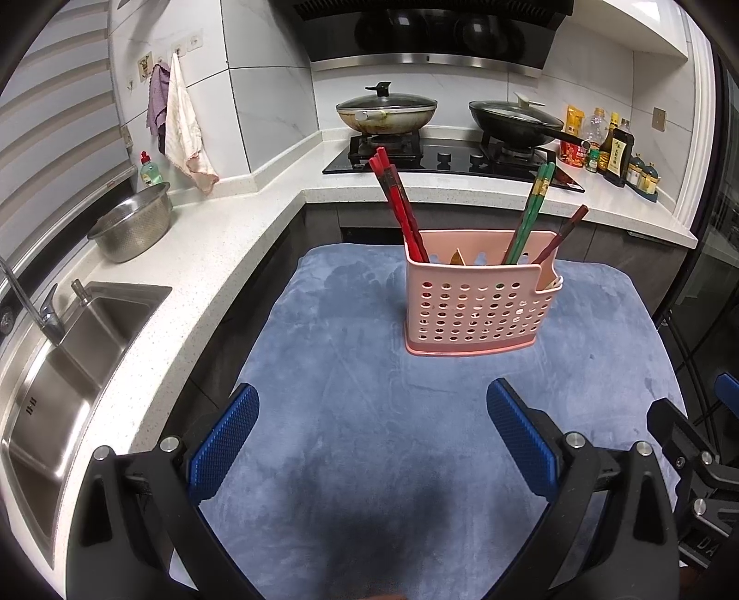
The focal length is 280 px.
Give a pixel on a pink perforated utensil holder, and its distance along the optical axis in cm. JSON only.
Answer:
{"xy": [481, 300], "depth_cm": 28.3}

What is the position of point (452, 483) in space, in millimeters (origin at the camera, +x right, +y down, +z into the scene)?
(85, 189, 239)

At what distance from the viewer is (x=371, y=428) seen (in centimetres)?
29.6

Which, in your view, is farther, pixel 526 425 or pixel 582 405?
pixel 582 405

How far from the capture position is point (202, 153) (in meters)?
0.591

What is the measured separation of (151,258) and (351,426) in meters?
0.574

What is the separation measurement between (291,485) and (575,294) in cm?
51.4

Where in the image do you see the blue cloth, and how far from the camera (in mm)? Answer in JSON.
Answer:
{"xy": [370, 416], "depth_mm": 307}

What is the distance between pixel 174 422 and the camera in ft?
0.972

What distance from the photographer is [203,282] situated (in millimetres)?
413

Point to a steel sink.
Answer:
(69, 351)

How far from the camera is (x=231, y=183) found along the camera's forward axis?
663 mm

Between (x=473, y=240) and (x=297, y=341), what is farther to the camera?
(x=297, y=341)

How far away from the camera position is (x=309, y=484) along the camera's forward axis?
0.822 feet

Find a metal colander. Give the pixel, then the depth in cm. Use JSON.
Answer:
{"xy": [132, 226], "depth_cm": 47.4}

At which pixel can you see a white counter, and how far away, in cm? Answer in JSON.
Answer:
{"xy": [208, 249], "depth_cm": 49.0}

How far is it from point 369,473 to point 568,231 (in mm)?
312

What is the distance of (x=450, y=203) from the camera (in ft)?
2.054

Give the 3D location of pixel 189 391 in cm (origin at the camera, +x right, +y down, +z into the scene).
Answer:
(-26.5, 13.4, 34.0)

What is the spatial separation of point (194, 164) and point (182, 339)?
515mm

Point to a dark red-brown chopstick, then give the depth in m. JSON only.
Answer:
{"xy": [566, 231], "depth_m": 0.216}

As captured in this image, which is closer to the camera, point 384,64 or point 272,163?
point 272,163

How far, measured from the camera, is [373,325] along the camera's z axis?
1.317 ft
